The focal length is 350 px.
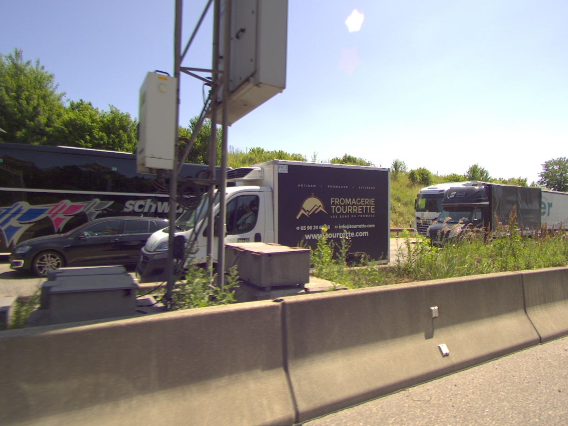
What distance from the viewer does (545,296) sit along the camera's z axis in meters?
4.67

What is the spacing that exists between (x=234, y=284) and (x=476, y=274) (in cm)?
280

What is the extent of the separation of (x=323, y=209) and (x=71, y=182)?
9094 mm

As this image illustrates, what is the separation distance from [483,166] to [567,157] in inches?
1502

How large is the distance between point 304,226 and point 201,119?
4.14 metres

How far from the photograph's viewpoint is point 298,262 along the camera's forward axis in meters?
3.18

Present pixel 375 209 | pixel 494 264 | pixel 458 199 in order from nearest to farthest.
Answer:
pixel 494 264
pixel 375 209
pixel 458 199

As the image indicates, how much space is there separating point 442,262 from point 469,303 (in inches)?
34.9

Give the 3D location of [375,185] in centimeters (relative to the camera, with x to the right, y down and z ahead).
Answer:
(211, -60, 801)

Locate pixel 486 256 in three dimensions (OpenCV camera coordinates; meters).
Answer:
(3.14, 0.64, 5.37)

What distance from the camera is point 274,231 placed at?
679cm

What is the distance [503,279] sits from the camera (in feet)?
14.0

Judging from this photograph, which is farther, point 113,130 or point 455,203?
point 113,130

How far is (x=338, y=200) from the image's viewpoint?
7.46 meters

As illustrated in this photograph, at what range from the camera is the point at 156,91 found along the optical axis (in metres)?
2.93

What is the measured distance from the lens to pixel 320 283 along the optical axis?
3472 mm

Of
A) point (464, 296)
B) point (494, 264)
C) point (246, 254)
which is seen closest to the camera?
point (246, 254)

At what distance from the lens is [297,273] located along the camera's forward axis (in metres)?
3.27

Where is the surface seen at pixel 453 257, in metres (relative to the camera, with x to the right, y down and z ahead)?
(2.45, 0.62, 5.00)

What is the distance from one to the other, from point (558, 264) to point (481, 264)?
139 centimetres

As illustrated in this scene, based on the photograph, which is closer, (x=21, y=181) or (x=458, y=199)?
(x=21, y=181)

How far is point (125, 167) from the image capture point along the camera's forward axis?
3.24 metres

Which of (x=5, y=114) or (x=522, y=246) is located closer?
(x=522, y=246)
